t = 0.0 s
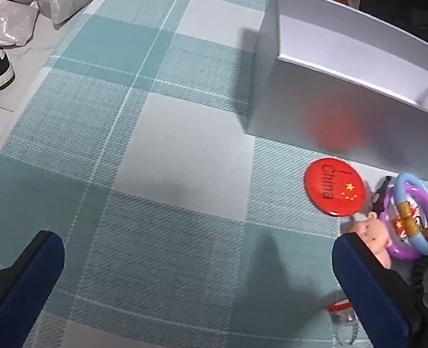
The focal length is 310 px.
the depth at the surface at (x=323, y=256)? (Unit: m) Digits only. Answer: 0.166
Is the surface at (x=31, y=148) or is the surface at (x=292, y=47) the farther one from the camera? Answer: surface at (x=292, y=47)
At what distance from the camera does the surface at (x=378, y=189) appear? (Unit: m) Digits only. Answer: 0.196
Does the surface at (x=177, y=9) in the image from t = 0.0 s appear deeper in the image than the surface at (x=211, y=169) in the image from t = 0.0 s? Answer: yes
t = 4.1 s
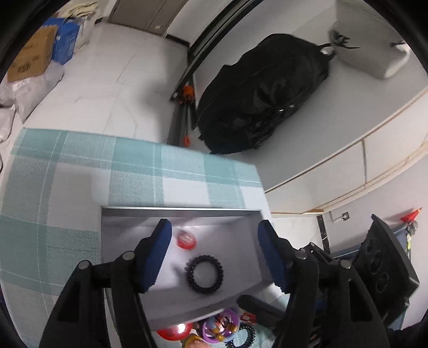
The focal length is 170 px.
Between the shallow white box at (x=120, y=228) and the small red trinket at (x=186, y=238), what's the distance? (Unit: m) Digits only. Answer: 0.078
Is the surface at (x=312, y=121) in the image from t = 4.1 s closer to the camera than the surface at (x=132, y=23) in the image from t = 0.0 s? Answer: no
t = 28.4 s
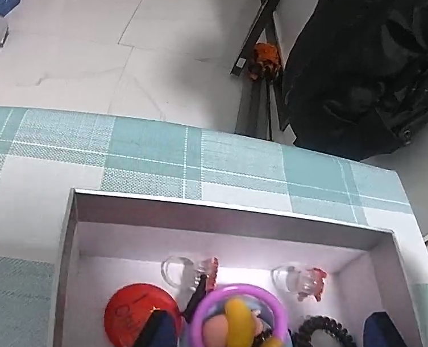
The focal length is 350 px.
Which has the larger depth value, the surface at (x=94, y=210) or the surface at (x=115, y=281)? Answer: surface at (x=115, y=281)
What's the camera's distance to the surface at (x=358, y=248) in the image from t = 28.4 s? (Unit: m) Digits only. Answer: 0.203
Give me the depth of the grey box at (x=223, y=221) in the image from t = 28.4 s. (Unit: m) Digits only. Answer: 0.174
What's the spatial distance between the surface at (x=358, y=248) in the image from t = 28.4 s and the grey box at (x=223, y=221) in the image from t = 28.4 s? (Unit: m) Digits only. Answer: 0.094
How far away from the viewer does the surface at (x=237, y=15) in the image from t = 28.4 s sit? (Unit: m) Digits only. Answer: 1.455
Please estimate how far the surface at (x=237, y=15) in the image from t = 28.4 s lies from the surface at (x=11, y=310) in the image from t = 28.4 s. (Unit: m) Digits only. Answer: 1.526
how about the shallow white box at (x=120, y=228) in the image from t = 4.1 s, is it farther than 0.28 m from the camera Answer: no
